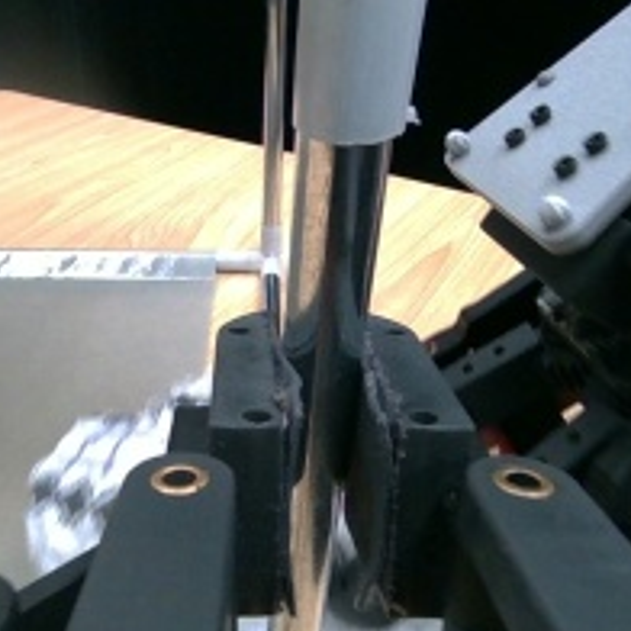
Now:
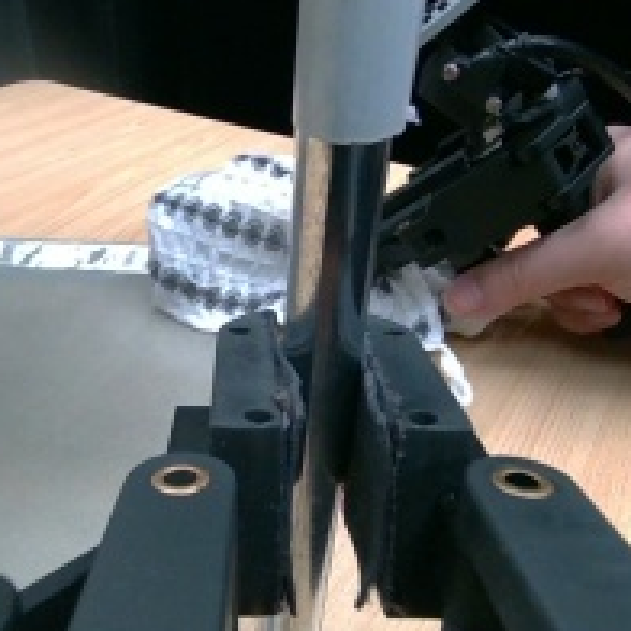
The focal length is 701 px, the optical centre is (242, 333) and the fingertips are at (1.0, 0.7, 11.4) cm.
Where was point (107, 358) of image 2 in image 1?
[88, 367]
